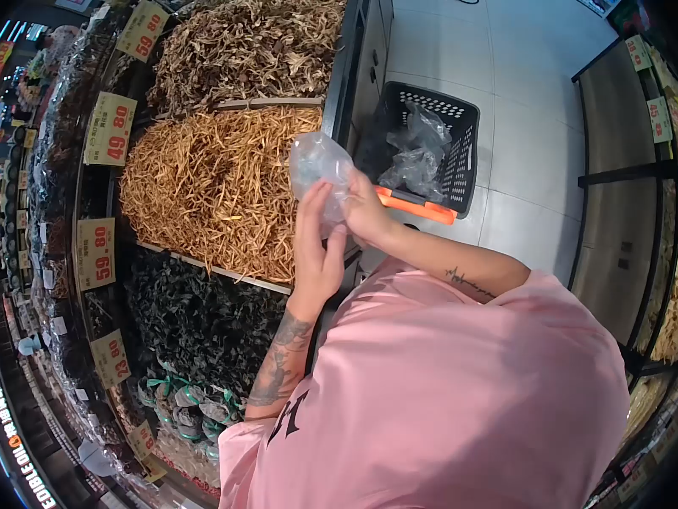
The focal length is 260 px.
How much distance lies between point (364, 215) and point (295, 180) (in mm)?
106

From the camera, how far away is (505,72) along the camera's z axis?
3.600 feet

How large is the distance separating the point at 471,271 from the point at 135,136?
0.98 metres

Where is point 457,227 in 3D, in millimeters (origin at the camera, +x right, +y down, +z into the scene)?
(656, -146, 1331)

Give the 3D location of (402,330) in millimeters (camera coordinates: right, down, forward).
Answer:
(66, 79, 256)

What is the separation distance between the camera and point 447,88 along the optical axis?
119.6 cm

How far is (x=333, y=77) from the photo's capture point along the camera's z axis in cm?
50.6

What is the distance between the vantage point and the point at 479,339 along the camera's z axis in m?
0.18

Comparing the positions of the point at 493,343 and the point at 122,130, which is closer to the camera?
the point at 493,343

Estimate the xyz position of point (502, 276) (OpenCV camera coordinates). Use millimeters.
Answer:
(228, 31, 309)

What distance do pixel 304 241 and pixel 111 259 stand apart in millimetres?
745

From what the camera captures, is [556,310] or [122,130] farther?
[122,130]

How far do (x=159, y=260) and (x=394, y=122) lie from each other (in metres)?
1.15

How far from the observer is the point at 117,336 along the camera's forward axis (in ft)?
2.10

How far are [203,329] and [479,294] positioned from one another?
595 mm

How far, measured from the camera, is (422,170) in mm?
1119

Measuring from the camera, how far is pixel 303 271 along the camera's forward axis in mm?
320

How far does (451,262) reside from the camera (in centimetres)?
32.4

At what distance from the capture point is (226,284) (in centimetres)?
64.2

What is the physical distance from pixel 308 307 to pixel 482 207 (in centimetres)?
130.0
